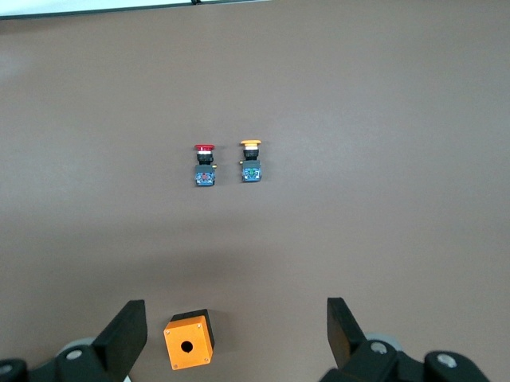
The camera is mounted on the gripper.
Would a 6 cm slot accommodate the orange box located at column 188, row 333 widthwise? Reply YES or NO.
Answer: NO
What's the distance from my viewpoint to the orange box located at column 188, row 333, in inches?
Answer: 22
